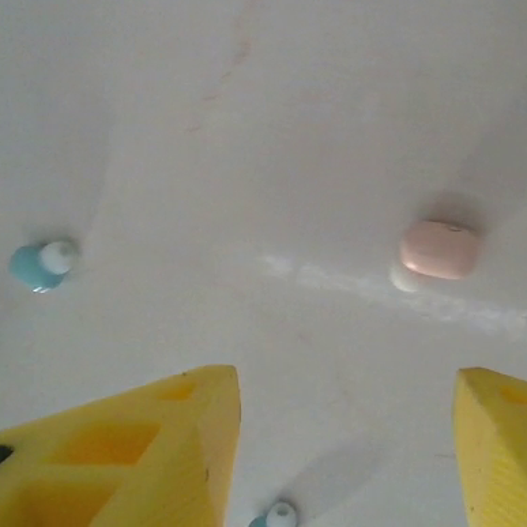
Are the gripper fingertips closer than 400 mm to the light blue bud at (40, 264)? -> yes
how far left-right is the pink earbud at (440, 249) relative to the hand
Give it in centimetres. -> right 2.8 cm
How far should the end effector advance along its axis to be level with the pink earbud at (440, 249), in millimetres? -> 65 mm
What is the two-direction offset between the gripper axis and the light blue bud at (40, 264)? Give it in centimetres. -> left 11.8 cm and down 4.3 cm
